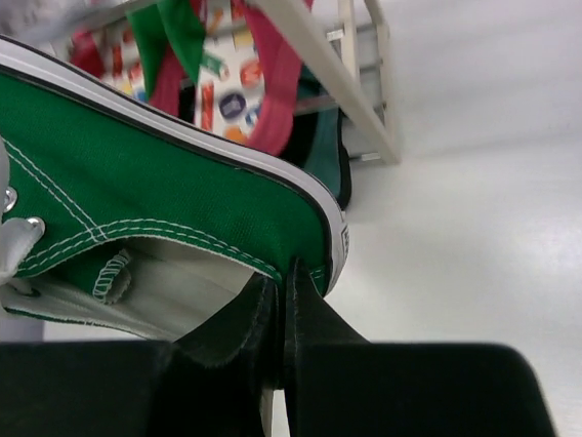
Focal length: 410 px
What distance is the surface at 49,231 from the camera at?
A. 7.7 centimeters
B. 13.2 centimeters
C. 4.5 centimeters
B
Where along the depth axis is the surface at 193,350, counting from the camera?
A. 11.3 centimeters
B. 7.2 centimeters
C. 17.9 centimeters
D. 28.2 centimeters
B
Can you tell if the surface at 570,335 is closer to the camera than the surface at 294,236?
A. Yes
B. No
B
Depth estimate for the surface at 352,126, please.
A. 111.6 centimeters
B. 52.3 centimeters
B
What depth does the camera see the surface at 482,199 at?
A. 63.7 centimeters
B. 44.2 centimeters
B
How far from the camera would you say the surface at 148,13 is?
A. 55.4 centimeters
B. 34.3 centimeters
B
How far from the surface at 49,231 is the surface at 482,199?
A. 21.9 centimeters
B. 42.5 centimeters
B
